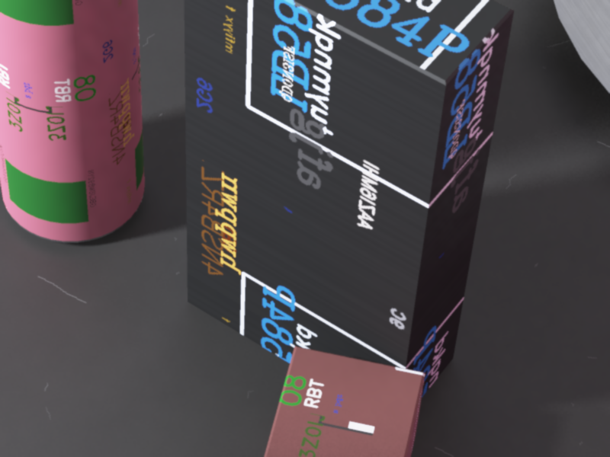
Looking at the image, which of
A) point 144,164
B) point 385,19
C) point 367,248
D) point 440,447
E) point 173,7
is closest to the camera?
point 385,19

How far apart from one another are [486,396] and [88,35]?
18.8 centimetres

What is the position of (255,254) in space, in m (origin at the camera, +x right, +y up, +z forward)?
(-0.017, -0.009, 0.655)

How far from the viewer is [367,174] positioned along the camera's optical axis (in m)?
0.59

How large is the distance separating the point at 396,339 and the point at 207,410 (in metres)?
0.08

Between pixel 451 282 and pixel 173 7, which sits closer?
pixel 451 282

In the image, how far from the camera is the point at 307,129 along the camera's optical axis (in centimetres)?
59.0

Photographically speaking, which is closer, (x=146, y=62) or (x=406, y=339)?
(x=406, y=339)

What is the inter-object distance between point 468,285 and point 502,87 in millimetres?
101

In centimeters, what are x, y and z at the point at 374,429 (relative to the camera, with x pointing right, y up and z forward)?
(2.2, -6.5, 62.8)

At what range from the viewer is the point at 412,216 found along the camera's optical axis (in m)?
0.59

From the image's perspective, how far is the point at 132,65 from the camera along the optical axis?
26.17 inches

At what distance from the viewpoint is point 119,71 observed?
65.7 centimetres

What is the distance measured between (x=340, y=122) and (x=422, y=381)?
0.352ft

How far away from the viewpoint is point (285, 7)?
557 millimetres

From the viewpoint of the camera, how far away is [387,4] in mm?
555

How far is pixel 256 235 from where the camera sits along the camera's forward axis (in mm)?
646

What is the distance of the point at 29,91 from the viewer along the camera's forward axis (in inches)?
25.67

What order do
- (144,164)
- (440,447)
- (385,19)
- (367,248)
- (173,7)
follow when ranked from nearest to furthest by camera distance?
(385,19)
(367,248)
(440,447)
(144,164)
(173,7)

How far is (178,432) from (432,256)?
121 millimetres

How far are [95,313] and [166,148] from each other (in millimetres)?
82

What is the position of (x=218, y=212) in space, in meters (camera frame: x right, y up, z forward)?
(-0.029, 0.005, 0.651)
